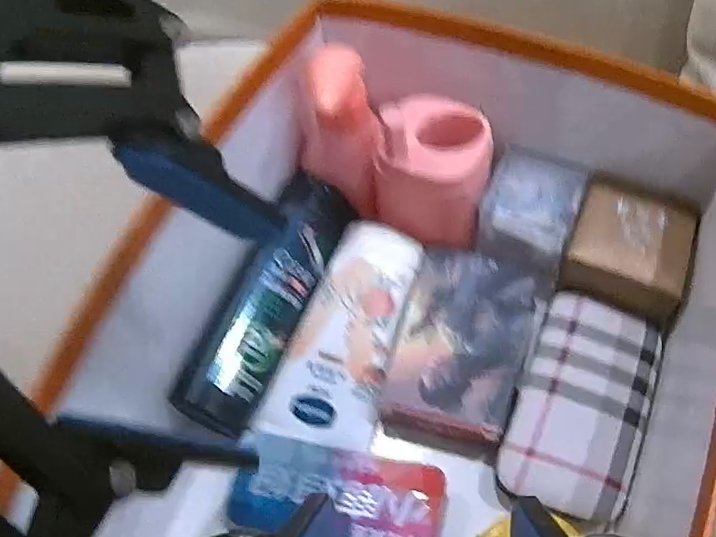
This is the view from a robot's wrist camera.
- Let's figure out how wide the pink bottle at x=433, y=162 is.
- 5.2 centimetres
- Depth estimate for the pink bottle at x=433, y=162, please.
- 25.2 centimetres
